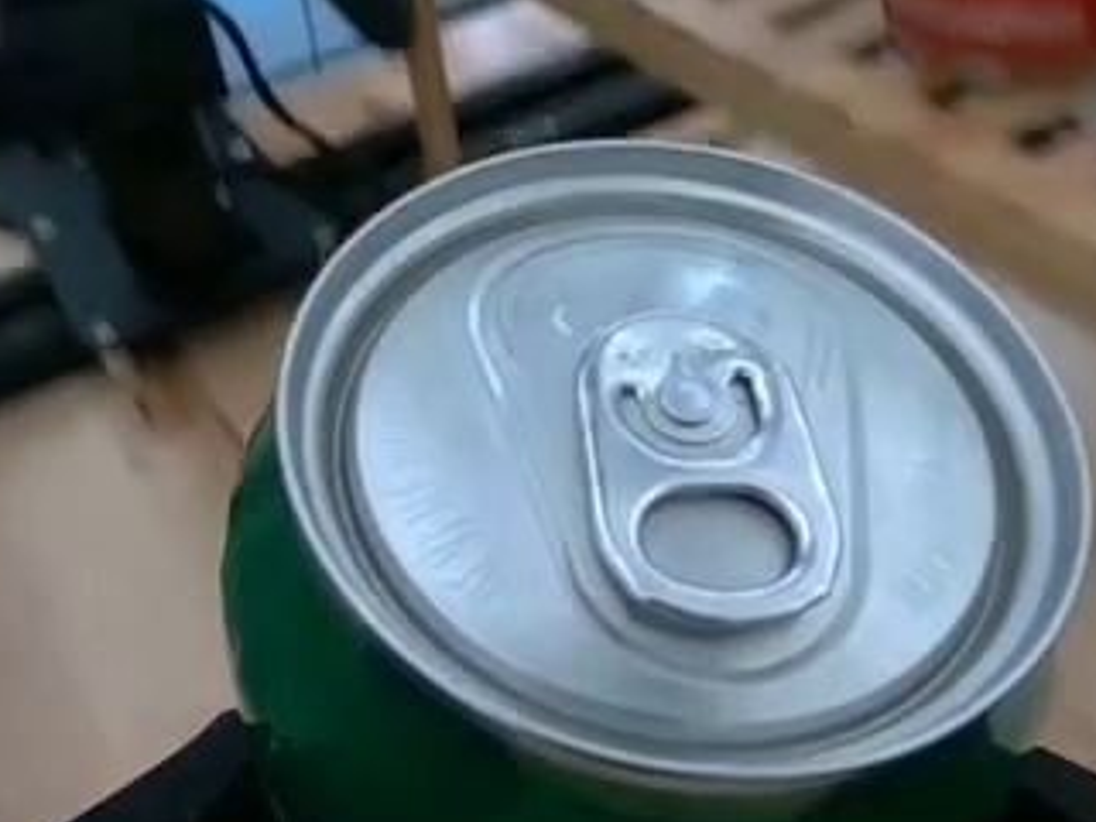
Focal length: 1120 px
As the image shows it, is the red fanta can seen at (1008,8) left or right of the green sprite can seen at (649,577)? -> right
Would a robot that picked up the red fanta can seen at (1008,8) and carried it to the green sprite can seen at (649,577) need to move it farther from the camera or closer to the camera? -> closer
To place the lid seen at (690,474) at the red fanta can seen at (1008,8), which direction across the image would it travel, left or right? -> right
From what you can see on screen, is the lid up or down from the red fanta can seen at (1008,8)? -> down
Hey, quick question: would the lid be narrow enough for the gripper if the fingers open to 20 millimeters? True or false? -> false
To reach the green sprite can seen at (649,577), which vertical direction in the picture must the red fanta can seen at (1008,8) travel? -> down
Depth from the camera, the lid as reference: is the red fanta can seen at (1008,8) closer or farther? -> farther
